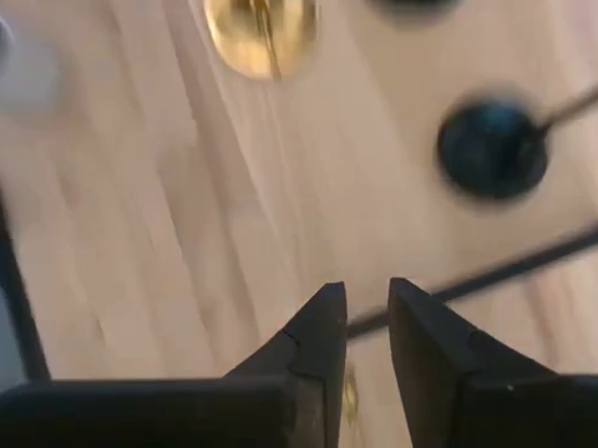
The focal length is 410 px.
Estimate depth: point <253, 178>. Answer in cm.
about 40.3 cm
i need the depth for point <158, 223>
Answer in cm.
about 40.6 cm
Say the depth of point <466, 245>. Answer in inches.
about 15.3 in
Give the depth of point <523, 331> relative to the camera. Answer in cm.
about 38.2 cm
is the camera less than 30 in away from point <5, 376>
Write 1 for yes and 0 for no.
1
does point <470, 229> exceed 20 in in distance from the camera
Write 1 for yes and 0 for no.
0
